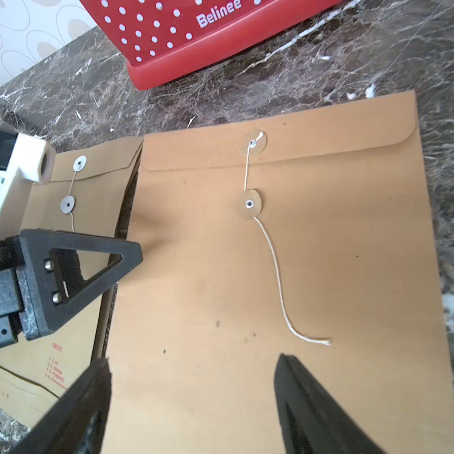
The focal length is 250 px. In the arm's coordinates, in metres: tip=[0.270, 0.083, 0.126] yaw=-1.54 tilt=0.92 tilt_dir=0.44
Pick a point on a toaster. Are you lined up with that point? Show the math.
Toaster: pixel (186, 35)
Where the gripper would land, going straight down: (267, 349)
Error right in the picture: about -0.045 m
Error up in the picture: about 0.279 m
Picture right, in the arm's axes = (cos(yaw), sin(yaw)) = (cos(-1.54), sin(-1.54)) = (0.031, -1.000)
Picture up, in the arm's axes = (-sin(yaw), cos(yaw)) = (1.000, 0.031)
Move = error right * picture right + error up * picture up = -0.045 * (0.031, -1.000) + 0.279 * (1.000, 0.031) = (0.278, 0.054) m
New position = tip + move = (0.270, 0.083) + (0.278, 0.054) = (0.548, 0.137) m
Length of the move = sqrt(0.278^2 + 0.054^2) = 0.283 m
Lined up (within 0.02 m)? 0.283 >= 0.02, so no
